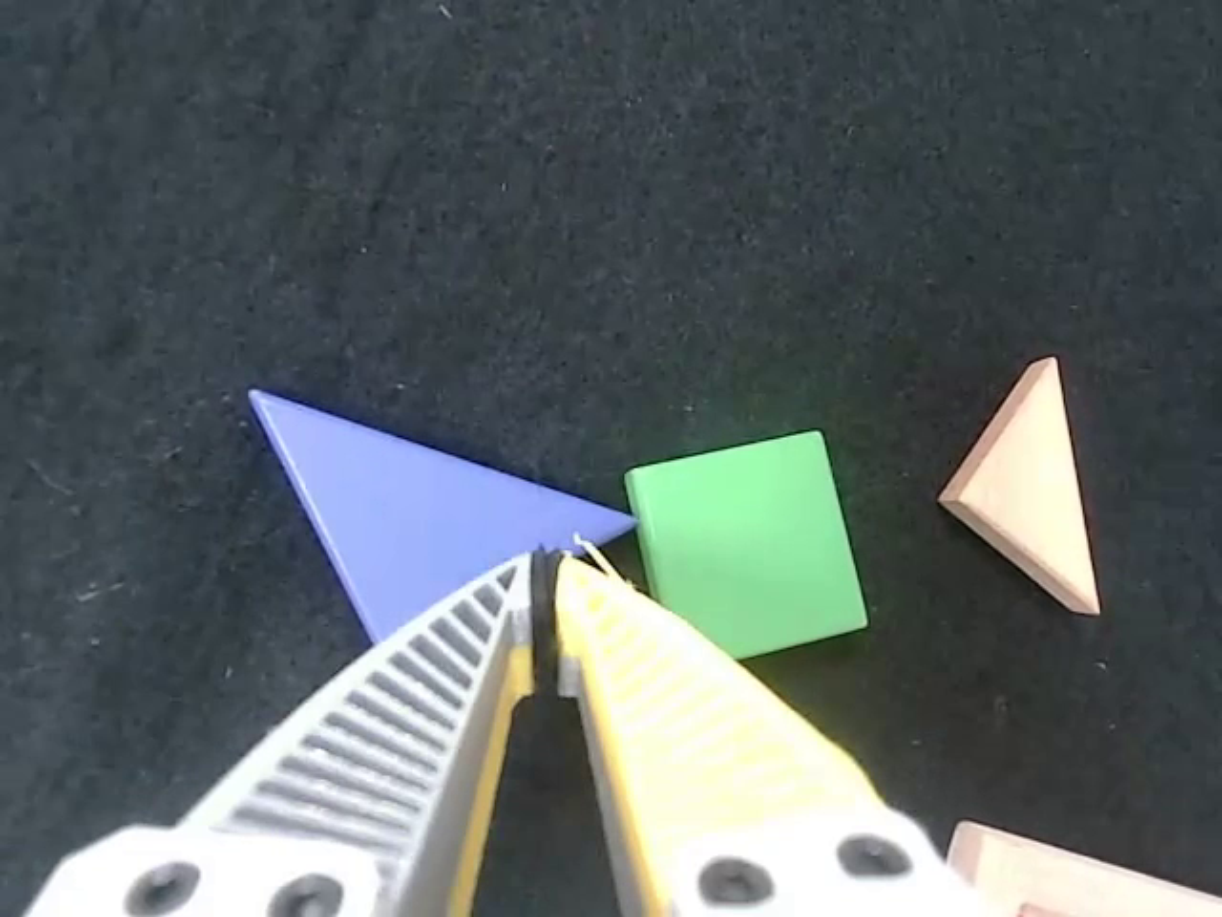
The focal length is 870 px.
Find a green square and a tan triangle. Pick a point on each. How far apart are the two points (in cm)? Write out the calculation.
Green square: at (745, 541), depth ≈ 14.7 cm
Tan triangle: at (1032, 493), depth ≈ 15.9 cm
Gap in the image plane ≈ 5.5 cm
Depth gap = 15.9 - 14.7 = 1.2 cm
Distance = √(gap in the image plane² + depth gap²) = √(5.5² + 1.2²) = 5.6 cm
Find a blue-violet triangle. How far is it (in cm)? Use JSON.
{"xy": [394, 501], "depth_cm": 14.0}
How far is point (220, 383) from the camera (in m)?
0.144
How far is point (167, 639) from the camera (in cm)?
13.8
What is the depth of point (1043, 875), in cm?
15.3
